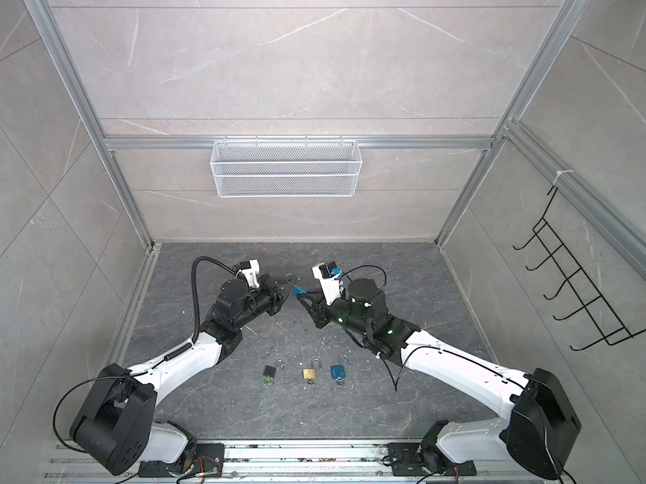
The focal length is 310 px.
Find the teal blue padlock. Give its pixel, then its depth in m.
(337, 370), 0.894 m
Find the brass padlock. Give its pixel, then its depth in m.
(310, 372), 0.892 m
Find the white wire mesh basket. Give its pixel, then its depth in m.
(236, 174), 0.956 m
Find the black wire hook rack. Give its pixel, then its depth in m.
(612, 331), 0.594 m
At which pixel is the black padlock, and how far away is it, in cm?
(269, 372), 88.6 cm
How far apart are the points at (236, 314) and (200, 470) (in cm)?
40.3
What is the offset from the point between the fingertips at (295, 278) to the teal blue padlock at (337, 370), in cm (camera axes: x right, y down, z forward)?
12.9, 27.4, 10.9
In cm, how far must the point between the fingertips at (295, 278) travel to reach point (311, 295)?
8.5
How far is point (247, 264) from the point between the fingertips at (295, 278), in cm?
12.6
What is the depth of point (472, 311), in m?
1.089
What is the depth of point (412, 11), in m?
0.711
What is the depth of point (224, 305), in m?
0.610
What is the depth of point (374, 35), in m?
0.740
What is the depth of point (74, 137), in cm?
83.7
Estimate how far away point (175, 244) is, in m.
1.231
